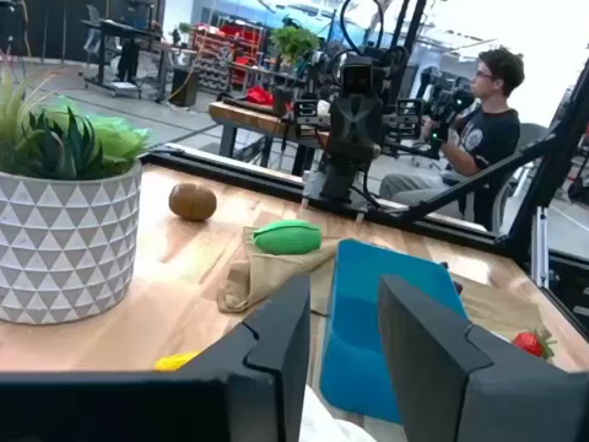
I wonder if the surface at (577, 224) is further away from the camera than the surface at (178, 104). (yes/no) No.
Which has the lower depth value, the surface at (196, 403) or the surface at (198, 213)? The surface at (196, 403).
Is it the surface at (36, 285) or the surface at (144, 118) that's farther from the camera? The surface at (144, 118).
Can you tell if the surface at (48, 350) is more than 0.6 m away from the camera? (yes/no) No.
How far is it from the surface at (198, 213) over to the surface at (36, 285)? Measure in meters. Approximately 0.278 m.
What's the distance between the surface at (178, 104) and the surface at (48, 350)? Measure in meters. Approximately 5.021 m.
